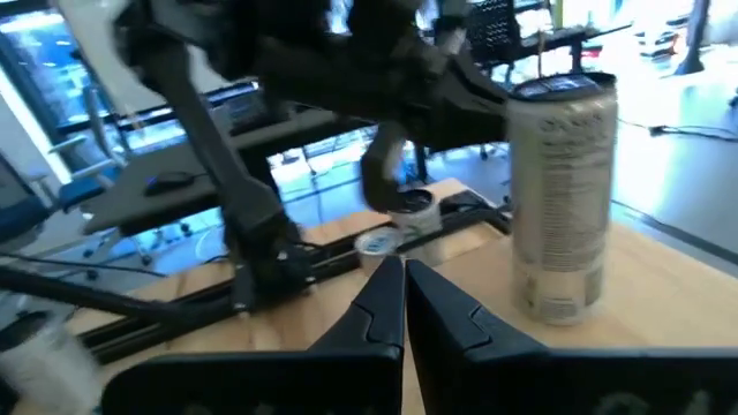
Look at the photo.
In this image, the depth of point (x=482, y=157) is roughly 9.7 ft.
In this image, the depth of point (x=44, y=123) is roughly 9.4 ft.
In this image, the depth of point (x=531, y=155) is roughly 0.7 ft.
